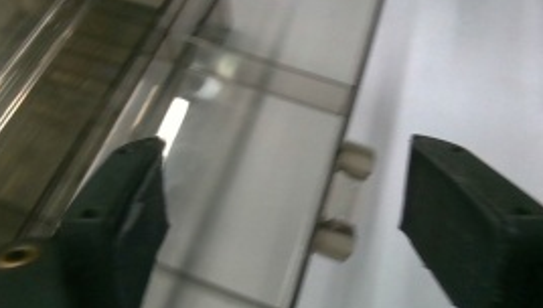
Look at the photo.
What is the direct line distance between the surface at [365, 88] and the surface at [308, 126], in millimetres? 40 mm
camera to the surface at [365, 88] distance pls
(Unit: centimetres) 24.2 cm
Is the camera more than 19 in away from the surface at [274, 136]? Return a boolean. False
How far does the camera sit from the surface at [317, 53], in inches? 9.9 in
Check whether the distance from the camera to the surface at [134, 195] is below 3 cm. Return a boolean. False
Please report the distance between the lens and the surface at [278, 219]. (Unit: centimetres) 20.8 cm
